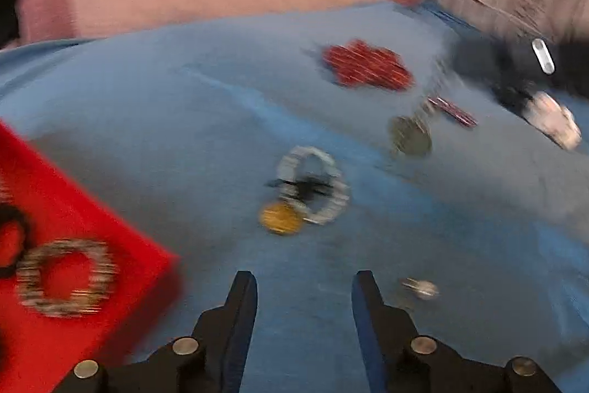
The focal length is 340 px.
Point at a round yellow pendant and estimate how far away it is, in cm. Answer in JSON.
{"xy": [281, 218], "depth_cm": 21.6}
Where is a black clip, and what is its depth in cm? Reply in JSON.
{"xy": [313, 183], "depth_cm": 24.0}
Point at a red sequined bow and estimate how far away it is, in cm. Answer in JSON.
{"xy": [365, 64], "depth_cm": 34.0}
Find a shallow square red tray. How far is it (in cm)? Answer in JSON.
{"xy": [48, 177], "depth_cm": 18.3}
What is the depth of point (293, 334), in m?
0.165
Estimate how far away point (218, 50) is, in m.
0.385
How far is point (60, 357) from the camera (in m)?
0.127
